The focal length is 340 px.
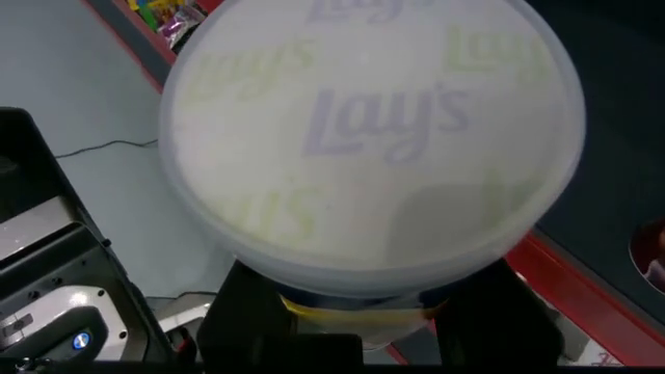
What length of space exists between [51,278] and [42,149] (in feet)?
0.583

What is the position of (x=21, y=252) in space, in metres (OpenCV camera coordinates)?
(-0.373, 0.078, 0.408)

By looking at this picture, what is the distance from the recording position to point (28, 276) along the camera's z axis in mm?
403

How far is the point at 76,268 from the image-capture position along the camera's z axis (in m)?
0.428

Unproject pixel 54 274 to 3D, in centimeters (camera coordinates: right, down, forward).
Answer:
(-34.0, 10.6, 41.6)

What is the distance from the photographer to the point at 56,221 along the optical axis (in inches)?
17.27

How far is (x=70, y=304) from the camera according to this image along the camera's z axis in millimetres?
403

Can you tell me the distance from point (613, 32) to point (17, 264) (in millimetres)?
729

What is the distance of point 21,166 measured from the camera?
0.464 metres

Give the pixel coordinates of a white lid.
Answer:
(370,135)

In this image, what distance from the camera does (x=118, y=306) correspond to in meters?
0.427

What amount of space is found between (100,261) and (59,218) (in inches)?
3.00

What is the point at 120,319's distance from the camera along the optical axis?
41.9cm

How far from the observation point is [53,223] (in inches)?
17.17
